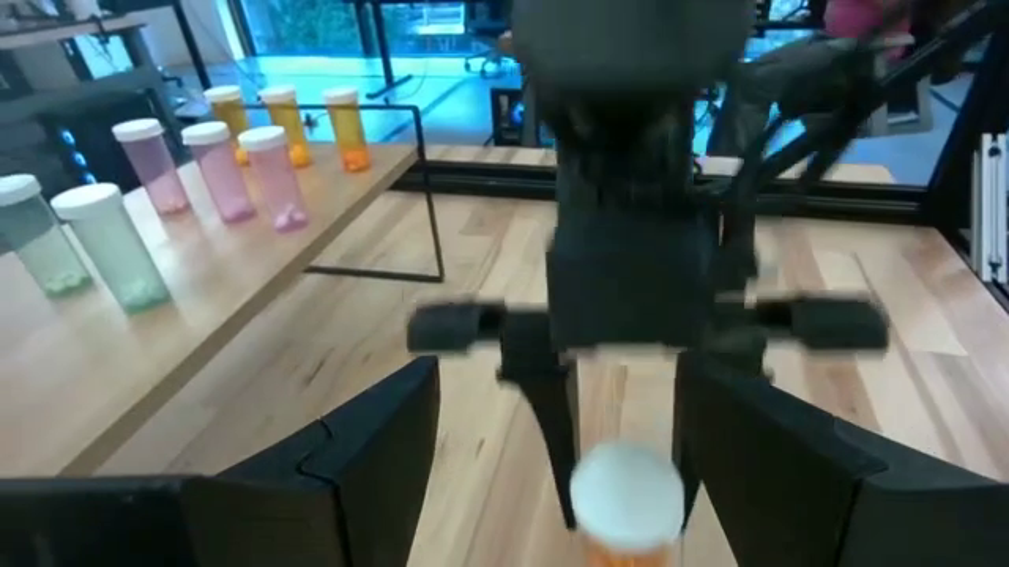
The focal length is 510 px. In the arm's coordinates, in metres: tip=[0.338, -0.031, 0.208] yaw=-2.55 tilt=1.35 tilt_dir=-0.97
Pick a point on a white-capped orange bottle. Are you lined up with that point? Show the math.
White-capped orange bottle: at (626, 504)
Where the gripper would land if it went straight down: below the image
Offset right in the image ~ 0.034 m
Offset up in the image ~ 0.043 m
Image right, in the arm's axes = (cos(yaw), sin(yaw)) = (cos(-2.55), sin(-2.55)) = (-0.830, -0.558)
Image up, in the arm's axes = (-sin(yaw), cos(yaw)) = (0.558, -0.830)
Move = offset right * image right + offset up * image up = 0.034 * (-0.830, -0.558) + 0.043 * (0.558, -0.830) = (-0.004, -0.055) m
Goal = tip + move = (0.338, -0.031) + (-0.004, -0.055) = (0.334, -0.086) m
Length of the move = sqrt((-0.004)**2 + (-0.055)**2) = 0.055 m
Lined up (within 0.02 m)? 0.055 >= 0.02, so no
